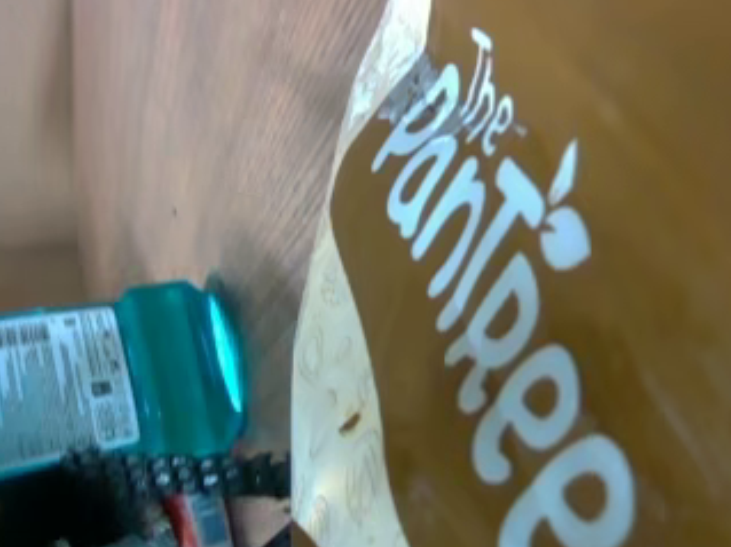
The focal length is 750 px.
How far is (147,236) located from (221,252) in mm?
184

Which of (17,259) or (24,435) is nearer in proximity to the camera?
(24,435)

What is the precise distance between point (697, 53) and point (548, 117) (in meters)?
0.020

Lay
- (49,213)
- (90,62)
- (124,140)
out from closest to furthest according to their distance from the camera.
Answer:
1. (124,140)
2. (90,62)
3. (49,213)

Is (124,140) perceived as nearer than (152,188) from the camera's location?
No

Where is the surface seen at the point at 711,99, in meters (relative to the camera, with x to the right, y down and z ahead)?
(0.036, -0.018, 0.075)

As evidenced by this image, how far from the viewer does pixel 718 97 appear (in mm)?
74

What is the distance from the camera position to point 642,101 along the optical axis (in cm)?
8.2

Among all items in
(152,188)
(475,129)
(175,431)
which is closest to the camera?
(475,129)

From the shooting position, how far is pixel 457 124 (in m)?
0.103

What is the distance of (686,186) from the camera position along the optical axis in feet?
0.247

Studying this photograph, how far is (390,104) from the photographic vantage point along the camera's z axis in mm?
117

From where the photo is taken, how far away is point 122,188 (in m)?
0.528

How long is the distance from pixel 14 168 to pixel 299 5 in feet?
2.519

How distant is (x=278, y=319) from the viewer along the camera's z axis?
9.27 inches

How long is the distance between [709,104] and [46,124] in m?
0.818

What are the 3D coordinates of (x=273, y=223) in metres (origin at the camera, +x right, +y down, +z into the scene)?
(-0.027, -0.015, 0.226)

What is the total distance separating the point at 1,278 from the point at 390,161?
3.325ft

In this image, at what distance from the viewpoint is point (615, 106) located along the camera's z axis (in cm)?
8.5

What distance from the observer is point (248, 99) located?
233mm

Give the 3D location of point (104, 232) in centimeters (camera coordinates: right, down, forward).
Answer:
(-22.8, -3.6, 68.4)

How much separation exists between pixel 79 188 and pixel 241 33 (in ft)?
2.326

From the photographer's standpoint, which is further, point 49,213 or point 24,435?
point 49,213
